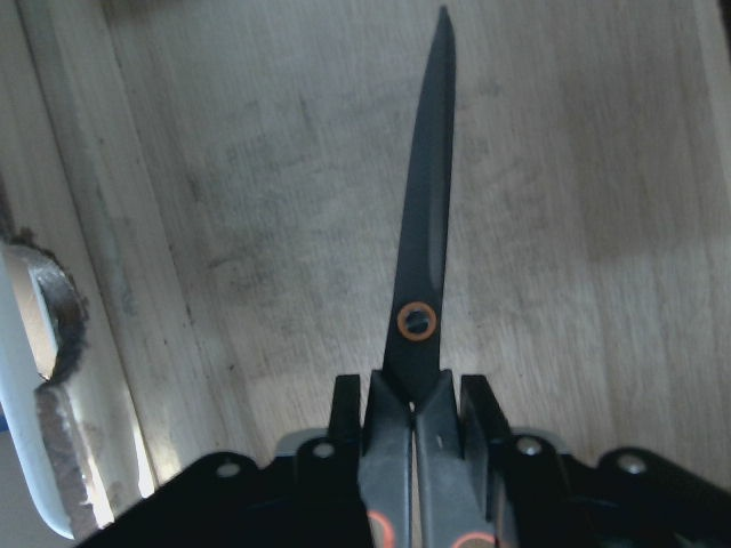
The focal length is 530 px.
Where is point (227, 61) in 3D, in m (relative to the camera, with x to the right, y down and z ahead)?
(-0.054, -0.078, 0.196)

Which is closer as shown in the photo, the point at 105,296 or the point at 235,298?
the point at 105,296

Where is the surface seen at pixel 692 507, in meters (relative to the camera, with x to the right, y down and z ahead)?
(0.054, 0.040, 0.090)

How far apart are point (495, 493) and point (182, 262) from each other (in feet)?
0.476

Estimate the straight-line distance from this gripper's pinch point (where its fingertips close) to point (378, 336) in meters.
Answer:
0.048

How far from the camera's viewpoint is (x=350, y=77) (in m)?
0.194

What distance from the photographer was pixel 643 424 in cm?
20.2

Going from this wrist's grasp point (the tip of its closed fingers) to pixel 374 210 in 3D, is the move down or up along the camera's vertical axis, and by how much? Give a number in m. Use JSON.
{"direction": "up", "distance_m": 0.062}

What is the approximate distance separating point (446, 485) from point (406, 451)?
0.013 metres

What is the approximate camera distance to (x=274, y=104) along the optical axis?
0.197 meters

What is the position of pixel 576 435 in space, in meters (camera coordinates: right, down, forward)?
(0.077, 0.063, 0.205)

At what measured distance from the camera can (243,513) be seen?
0.101 meters

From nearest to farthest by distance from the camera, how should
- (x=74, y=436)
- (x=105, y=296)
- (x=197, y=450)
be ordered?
(x=74, y=436), (x=105, y=296), (x=197, y=450)

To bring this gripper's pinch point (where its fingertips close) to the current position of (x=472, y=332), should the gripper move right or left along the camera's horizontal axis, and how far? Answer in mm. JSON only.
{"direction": "right", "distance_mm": 25}

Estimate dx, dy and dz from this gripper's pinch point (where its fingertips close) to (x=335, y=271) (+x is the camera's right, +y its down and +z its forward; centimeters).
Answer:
(-2.7, -3.9, 4.3)

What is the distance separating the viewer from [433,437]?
136mm

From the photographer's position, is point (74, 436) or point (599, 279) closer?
point (74, 436)

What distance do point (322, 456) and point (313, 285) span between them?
0.102 m

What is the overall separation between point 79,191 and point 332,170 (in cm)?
8.4

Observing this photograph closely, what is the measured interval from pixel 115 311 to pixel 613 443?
7.31 inches

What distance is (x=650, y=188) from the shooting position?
0.630 ft

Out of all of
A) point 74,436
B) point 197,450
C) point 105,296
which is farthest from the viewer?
point 197,450

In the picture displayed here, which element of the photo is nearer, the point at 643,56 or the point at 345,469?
the point at 345,469

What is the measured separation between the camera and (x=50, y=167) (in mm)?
160

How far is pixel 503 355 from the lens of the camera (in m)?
0.202

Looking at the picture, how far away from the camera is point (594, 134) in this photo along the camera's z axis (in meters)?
0.191

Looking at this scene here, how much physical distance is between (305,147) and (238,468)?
0.126 metres
